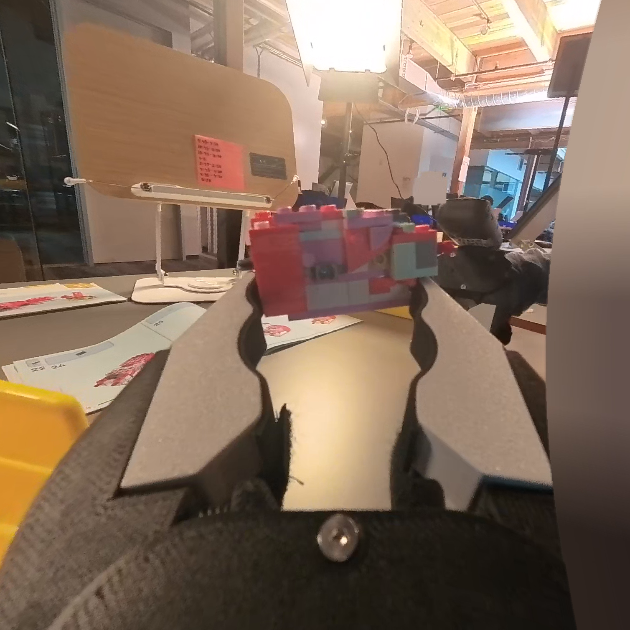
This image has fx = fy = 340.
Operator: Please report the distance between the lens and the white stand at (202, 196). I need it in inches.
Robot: 21.3
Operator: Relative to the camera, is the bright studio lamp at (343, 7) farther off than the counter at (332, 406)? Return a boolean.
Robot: true
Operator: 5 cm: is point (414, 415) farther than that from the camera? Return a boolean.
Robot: true
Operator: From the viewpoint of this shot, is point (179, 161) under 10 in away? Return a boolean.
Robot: false
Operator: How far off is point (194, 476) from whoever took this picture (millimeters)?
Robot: 64
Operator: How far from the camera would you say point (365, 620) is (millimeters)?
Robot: 43
